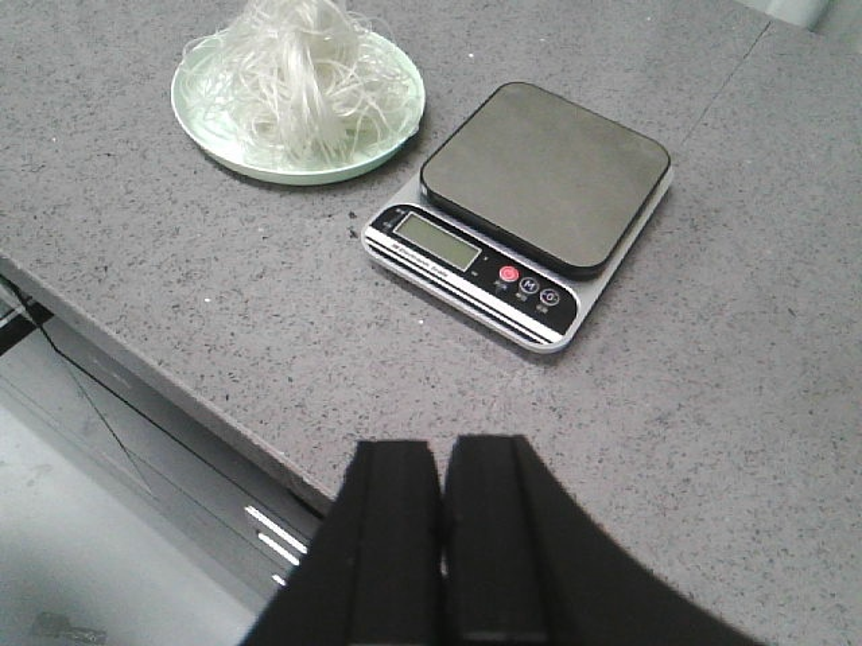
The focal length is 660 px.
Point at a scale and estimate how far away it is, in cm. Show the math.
Position in the image: (516, 222)
Edges: (437, 151), (617, 265)
Apparent size = √((617 - 437)² + (265 - 151)²) = 213 px
Actual size ≈ 14.0 cm
Distance = focal length · actual size / apparent size = 660 · 14.0 / 213 = 43.4 cm
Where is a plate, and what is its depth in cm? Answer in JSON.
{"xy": [210, 133], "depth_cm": 47.0}
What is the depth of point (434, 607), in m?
0.073
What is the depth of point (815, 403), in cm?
40.3
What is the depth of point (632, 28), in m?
0.623
